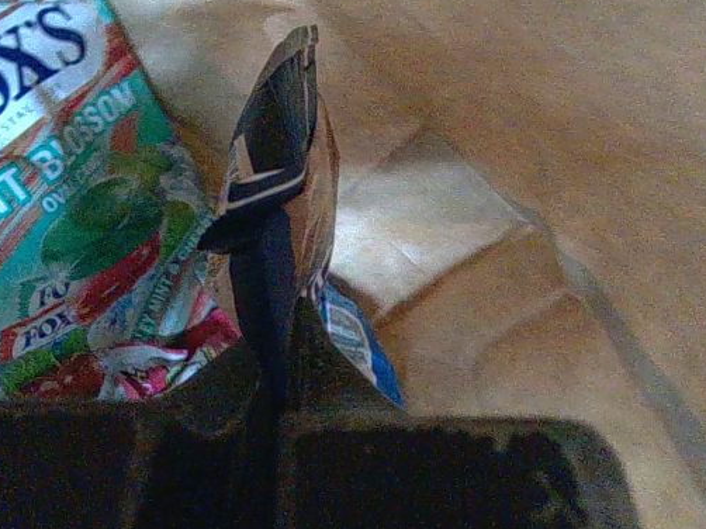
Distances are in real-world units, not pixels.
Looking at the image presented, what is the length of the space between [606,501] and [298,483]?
0.019m

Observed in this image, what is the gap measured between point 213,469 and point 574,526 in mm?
28

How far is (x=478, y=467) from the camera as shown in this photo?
0.112 ft

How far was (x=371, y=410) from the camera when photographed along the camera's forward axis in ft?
0.259

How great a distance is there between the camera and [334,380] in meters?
0.091

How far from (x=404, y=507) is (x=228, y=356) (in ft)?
0.241

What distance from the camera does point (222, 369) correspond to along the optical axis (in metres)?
0.094

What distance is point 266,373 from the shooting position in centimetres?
9.4

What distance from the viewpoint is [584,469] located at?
1.38 inches

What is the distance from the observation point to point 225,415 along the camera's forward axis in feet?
0.242

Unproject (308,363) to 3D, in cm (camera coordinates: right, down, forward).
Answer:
(-0.8, 1.7, 9.8)

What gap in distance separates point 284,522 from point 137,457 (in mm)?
11

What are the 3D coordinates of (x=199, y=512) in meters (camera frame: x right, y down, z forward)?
(-0.015, 0.024, 0.053)

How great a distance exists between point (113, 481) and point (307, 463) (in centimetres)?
1.2

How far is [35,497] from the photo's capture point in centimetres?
3.1

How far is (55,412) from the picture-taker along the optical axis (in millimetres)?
35

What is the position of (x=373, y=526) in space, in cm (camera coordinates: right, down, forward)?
(0.1, 1.5, 3.2)
